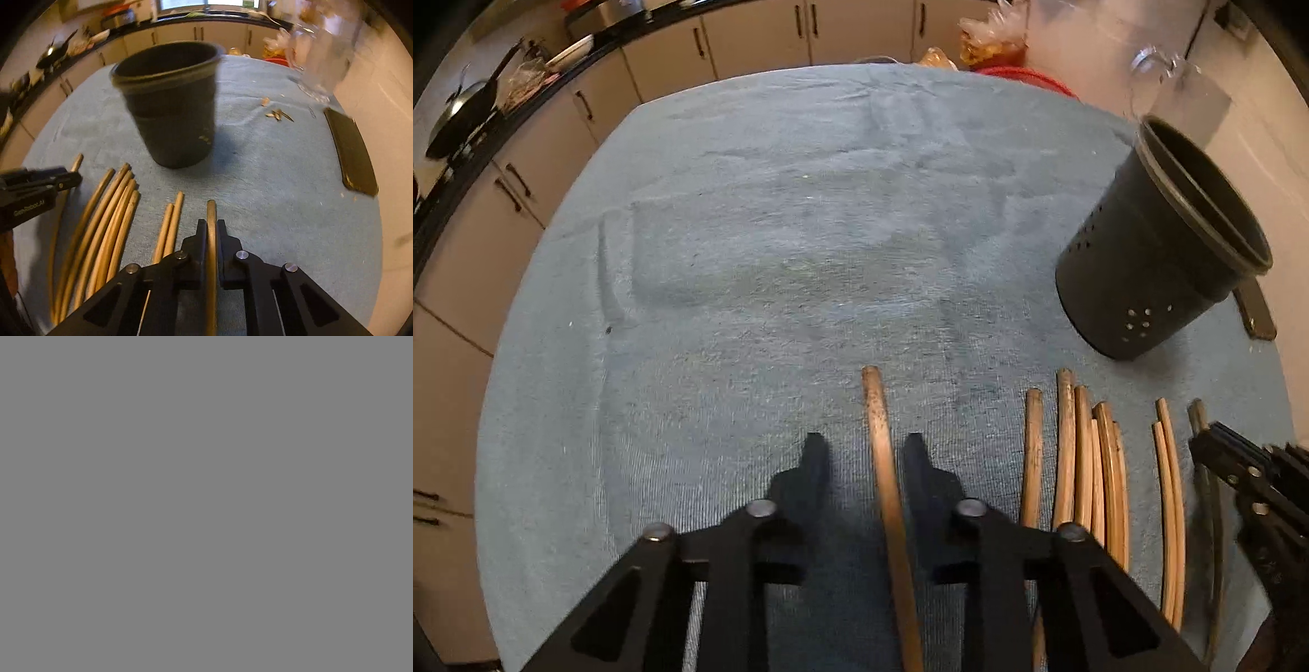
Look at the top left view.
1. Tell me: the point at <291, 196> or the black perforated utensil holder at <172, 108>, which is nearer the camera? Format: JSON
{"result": "black perforated utensil holder at <172, 108>"}
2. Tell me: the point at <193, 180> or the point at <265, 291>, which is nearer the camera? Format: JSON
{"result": "point at <265, 291>"}
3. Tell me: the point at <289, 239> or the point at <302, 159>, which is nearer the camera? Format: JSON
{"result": "point at <289, 239>"}
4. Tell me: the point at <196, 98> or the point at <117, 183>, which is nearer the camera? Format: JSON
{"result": "point at <196, 98>"}
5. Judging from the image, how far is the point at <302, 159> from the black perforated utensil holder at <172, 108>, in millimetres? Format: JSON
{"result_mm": 150}
